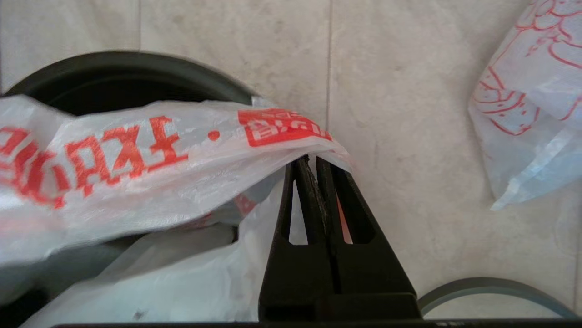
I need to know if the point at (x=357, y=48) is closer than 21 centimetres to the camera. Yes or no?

no

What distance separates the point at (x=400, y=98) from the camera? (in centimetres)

36.6 centimetres or so.

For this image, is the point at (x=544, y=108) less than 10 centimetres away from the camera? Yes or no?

no

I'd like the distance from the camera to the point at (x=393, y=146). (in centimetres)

37.4 centimetres.

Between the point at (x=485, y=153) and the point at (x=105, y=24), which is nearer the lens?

I'd say the point at (x=485, y=153).

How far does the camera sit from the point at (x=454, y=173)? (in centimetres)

I'd say 36.0 centimetres.

